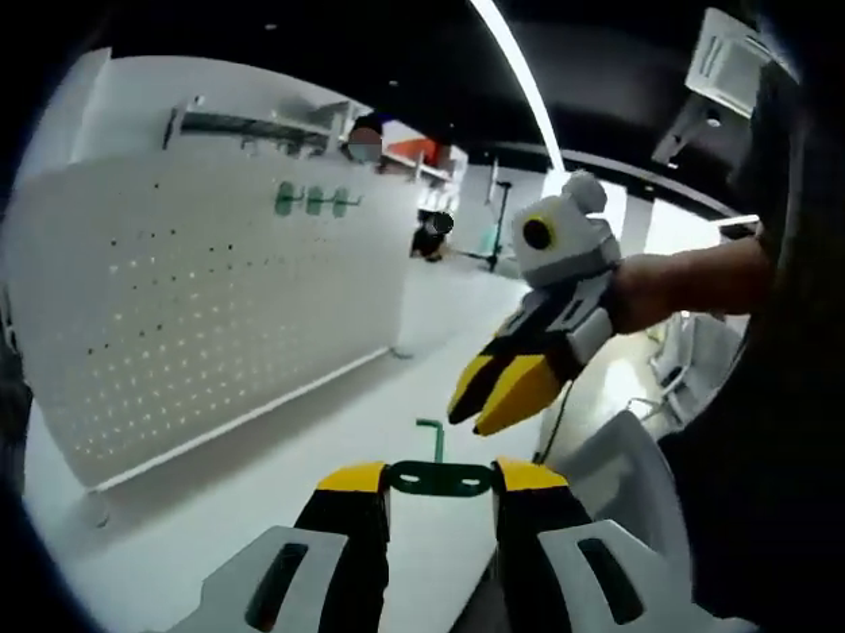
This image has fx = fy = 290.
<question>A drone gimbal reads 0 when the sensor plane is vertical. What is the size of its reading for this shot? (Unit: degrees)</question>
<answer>19°</answer>
